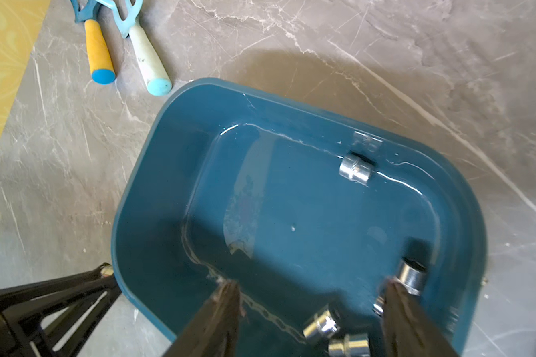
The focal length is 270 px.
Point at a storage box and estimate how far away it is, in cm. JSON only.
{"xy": [162, 171], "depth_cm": 23.7}
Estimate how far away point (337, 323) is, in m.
0.193
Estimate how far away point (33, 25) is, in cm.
47.7
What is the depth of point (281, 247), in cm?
23.0
